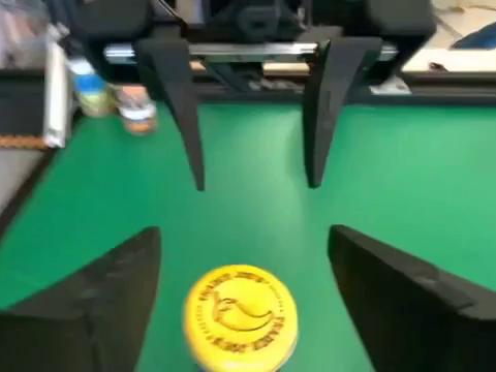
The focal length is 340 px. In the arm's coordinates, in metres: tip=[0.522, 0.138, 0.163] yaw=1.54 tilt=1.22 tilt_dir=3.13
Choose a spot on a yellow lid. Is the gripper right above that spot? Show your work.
Yellow lid: pixel (240, 309)
Going straight down, the gripper lands at: (242, 316)
Offset right in the picture ≈ -0.001 m
Offset up in the picture ≈ 0.003 m
Picture right, in the arm's axes = (cos(yaw), sin(yaw)) = (cos(1.54), sin(1.54)) = (0.031, 1.000)
Picture up, in the arm's axes = (-sin(yaw), cos(yaw)) = (-1.000, 0.031)
Move = offset right × picture right + offset up × picture up = -0.001 × (0.031, 1.000) + 0.003 × (-1.000, 0.031) = (-0.003, -0.001) m
Goal = tip + move = (0.522, 0.138) + (-0.003, -0.001) = (0.519, 0.137) m
Distance to move = √((-0.003)² + (-0.001)²) = 0.003 m
Lined up (within 0.02 m)? 0.003 < 0.02, so yes
